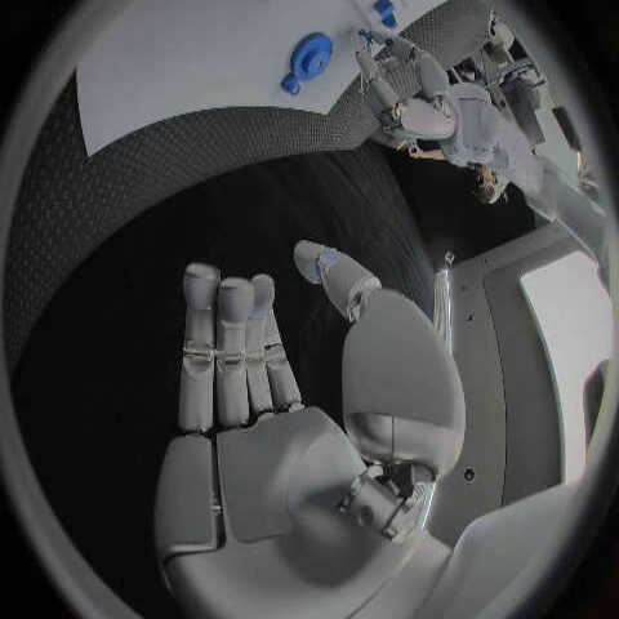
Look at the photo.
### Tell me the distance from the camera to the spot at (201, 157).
Somewhere near 18.0 centimetres.

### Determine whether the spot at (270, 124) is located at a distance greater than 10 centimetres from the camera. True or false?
true

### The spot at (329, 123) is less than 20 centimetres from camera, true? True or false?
false

